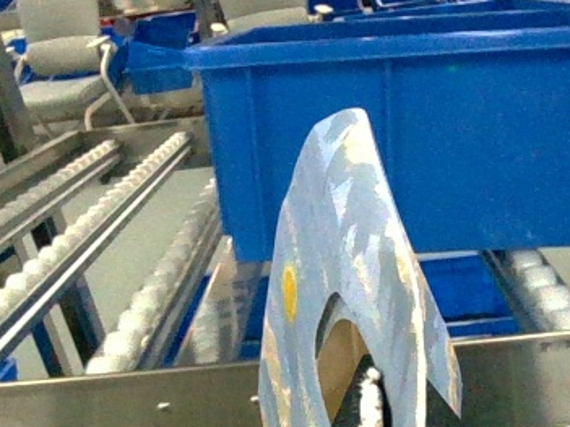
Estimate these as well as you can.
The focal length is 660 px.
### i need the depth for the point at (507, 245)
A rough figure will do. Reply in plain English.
In this image, the depth of the point at (507, 245) is roughly 53 centimeters.

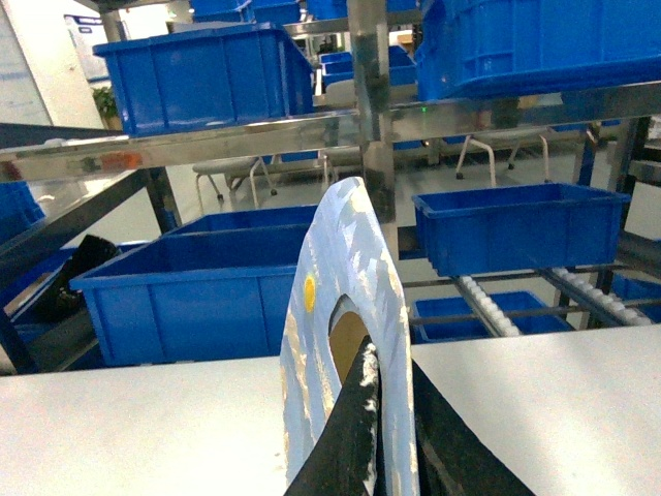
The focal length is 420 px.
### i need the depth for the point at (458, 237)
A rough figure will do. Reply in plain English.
In this image, the depth of the point at (458, 237) is roughly 103 centimeters.

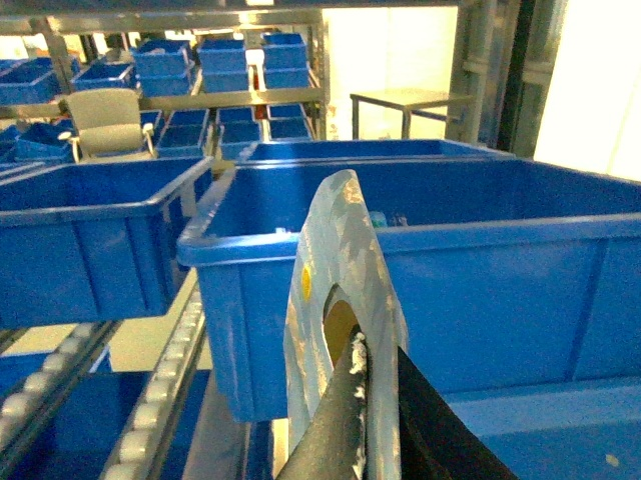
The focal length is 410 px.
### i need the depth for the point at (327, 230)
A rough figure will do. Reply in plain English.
In this image, the depth of the point at (327, 230) is roughly 12 centimeters.

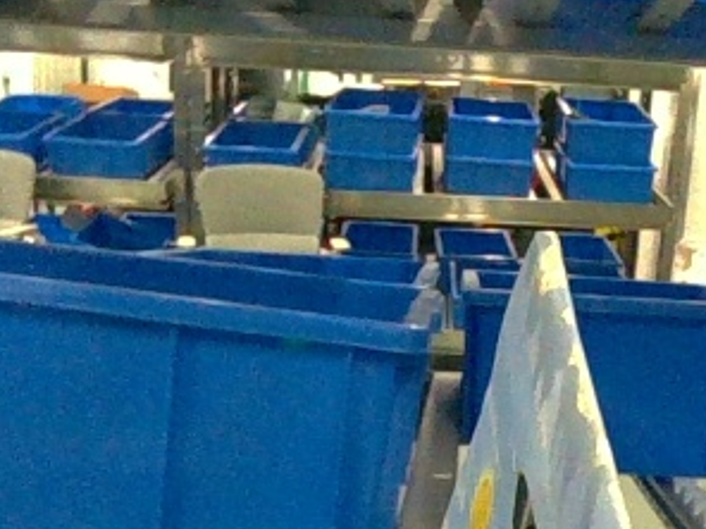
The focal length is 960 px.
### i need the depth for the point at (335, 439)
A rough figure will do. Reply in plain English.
In this image, the depth of the point at (335, 439) is roughly 54 centimeters.

